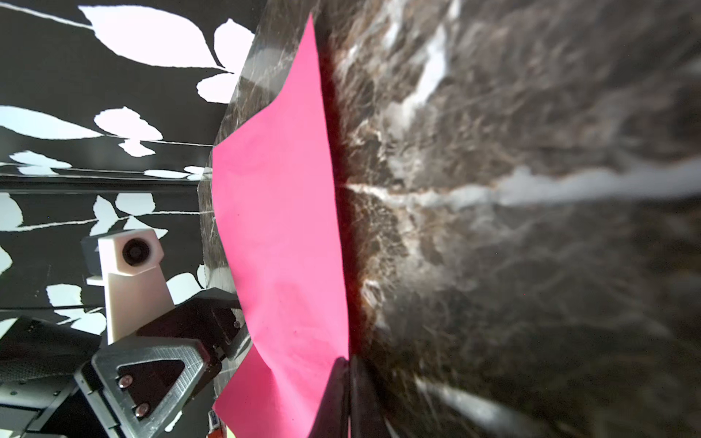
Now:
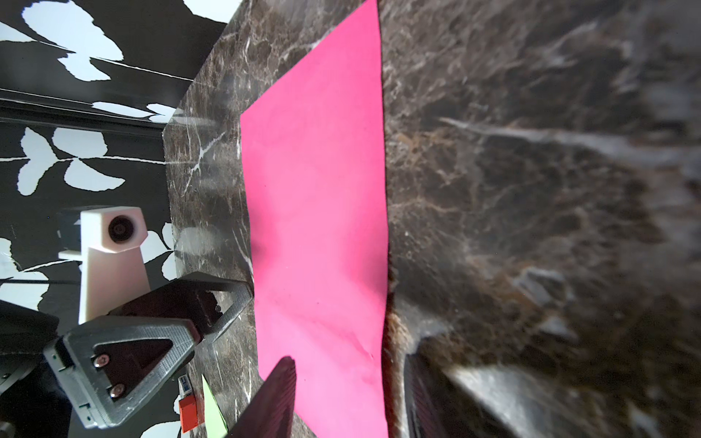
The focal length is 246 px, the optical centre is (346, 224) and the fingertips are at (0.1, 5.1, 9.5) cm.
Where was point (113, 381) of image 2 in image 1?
[137, 401]
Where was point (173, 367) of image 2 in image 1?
[187, 388]
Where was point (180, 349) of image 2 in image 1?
[192, 370]
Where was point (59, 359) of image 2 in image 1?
[86, 383]
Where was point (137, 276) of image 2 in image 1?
[160, 298]
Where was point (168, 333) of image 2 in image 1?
[179, 354]
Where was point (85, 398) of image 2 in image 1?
[114, 418]
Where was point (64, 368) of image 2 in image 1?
[91, 392]
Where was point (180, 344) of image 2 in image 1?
[192, 365]
